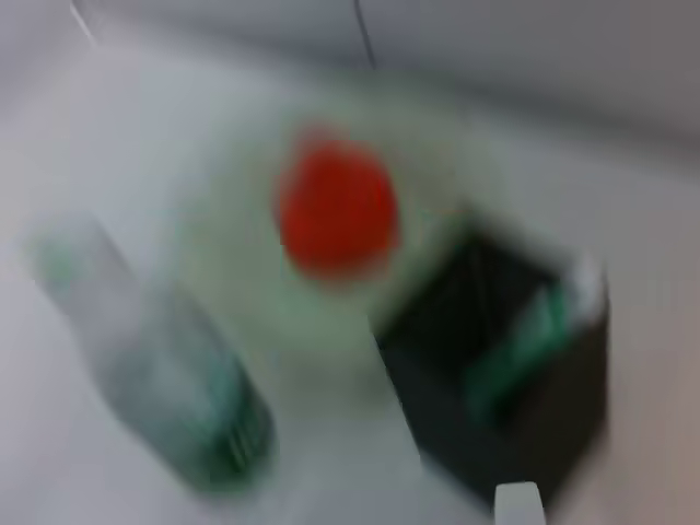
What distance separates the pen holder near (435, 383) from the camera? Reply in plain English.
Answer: About 263 mm from the camera.
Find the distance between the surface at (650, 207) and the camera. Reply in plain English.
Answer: 402 mm or so.
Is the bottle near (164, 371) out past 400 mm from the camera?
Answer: no
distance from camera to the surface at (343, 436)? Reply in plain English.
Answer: 365 mm or so.
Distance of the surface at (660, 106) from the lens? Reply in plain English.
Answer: 471 mm from the camera.
